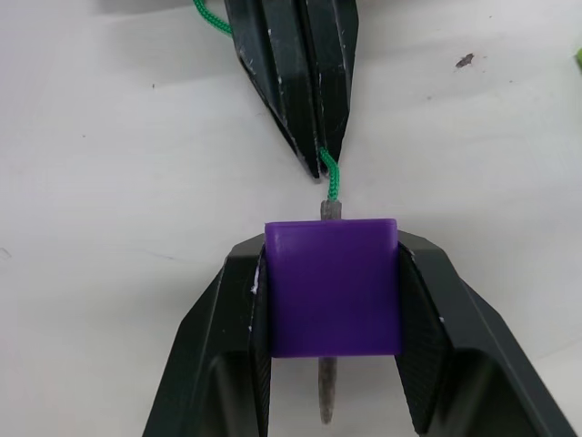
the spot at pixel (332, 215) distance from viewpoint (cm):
9.9
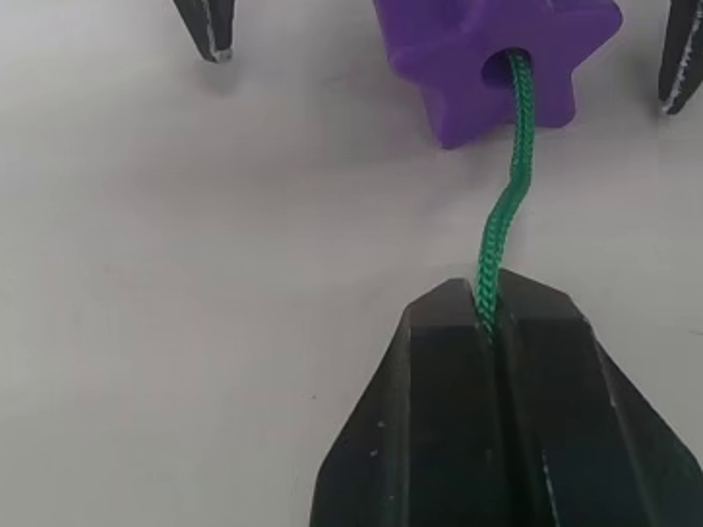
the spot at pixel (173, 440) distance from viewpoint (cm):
9.8
